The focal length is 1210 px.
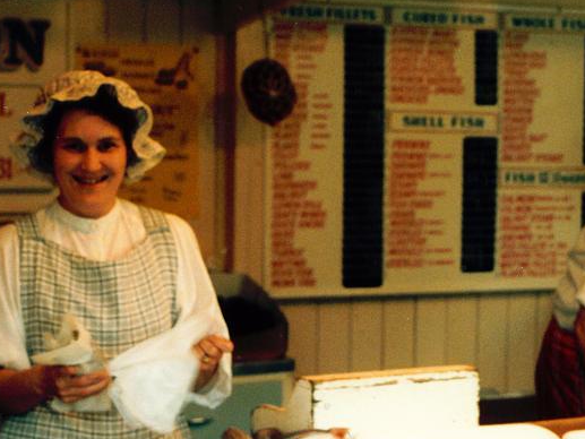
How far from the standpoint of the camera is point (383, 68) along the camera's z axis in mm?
5660

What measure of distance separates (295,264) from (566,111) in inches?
62.3

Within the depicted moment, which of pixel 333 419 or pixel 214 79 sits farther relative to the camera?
pixel 214 79

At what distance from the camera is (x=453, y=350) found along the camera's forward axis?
19.4 ft

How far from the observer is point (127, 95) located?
10.0ft

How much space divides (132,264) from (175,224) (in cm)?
21

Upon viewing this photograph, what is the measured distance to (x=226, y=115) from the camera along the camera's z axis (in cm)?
546

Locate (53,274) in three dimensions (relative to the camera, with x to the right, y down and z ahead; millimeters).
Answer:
(-589, 136, 3021)

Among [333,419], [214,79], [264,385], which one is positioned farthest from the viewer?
[214,79]

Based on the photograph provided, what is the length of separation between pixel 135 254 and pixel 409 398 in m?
0.82

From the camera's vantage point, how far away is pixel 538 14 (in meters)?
5.87

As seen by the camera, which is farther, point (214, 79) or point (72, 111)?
point (214, 79)

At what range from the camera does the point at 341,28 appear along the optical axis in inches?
220

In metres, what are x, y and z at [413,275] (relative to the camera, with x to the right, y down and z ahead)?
(0.58, 0.27, 5.78)

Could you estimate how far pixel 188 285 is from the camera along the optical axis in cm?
319

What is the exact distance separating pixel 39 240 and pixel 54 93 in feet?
1.21

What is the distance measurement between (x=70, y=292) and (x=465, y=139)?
3161mm

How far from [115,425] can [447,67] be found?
10.6 feet

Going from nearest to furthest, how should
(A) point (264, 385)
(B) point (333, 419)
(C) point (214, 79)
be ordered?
(B) point (333, 419) < (A) point (264, 385) < (C) point (214, 79)

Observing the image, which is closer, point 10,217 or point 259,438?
point 259,438

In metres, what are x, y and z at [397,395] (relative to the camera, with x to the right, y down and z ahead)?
(0.24, 0.40, 2.76)

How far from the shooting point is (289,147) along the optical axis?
18.1 ft

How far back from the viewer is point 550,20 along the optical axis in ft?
19.3
